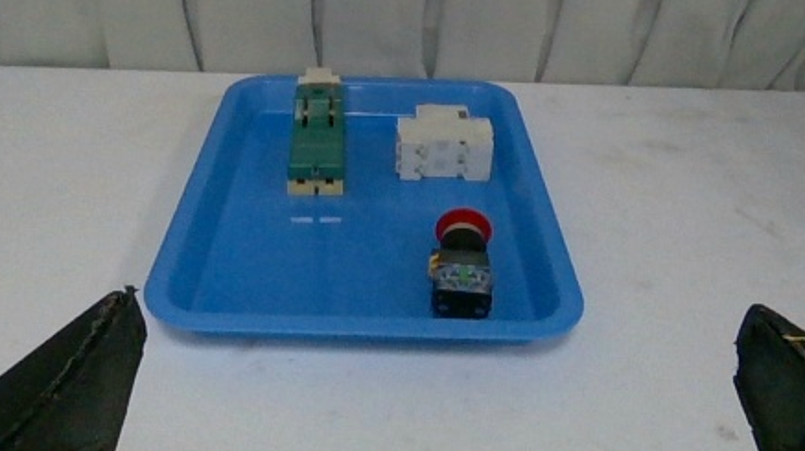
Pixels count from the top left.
The along-axis distance from the fingertips to the button at 465,264 works out to 28.1 centimetres.
The lateral correction needed for the button at 465,264 is to the right.
